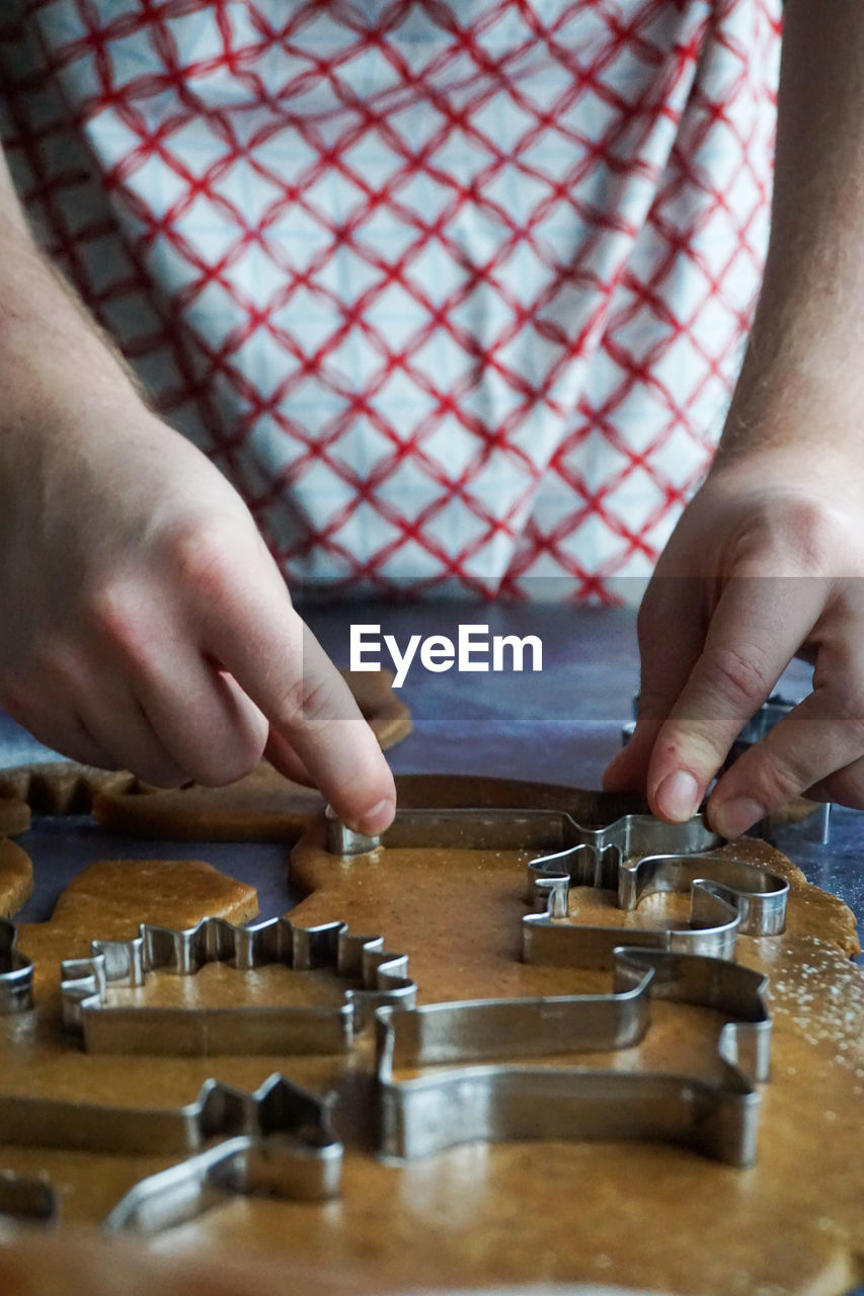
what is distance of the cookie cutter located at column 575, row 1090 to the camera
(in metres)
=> about 0.429 m
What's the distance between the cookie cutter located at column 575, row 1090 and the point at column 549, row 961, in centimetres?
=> about 7.4 cm
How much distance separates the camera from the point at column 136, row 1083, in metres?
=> about 0.446 m
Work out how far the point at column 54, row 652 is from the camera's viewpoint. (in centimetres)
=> about 55.5 cm
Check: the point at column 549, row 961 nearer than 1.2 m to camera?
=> yes
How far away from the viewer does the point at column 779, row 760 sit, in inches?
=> about 21.7 in
